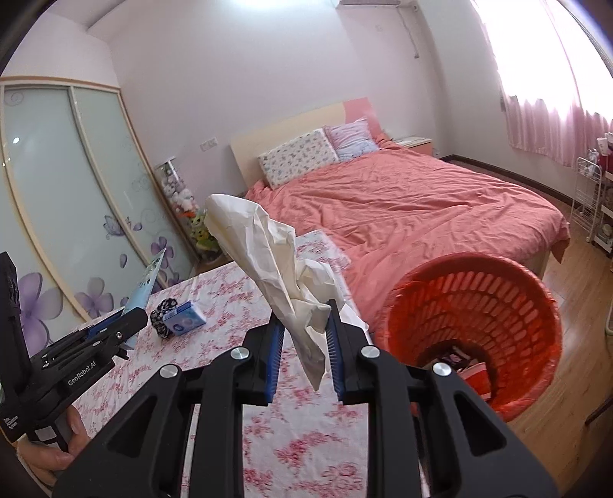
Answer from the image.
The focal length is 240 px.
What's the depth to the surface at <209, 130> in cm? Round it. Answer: 195cm.
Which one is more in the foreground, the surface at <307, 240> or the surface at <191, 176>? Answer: The surface at <307, 240>.
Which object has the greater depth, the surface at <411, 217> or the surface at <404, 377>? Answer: The surface at <411, 217>.
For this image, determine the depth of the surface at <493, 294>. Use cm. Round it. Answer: 31cm.
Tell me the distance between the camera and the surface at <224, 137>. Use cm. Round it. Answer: 202cm.
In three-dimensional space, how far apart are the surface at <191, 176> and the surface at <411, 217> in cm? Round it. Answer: 208cm.
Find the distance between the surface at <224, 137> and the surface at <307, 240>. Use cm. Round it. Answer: 200cm.
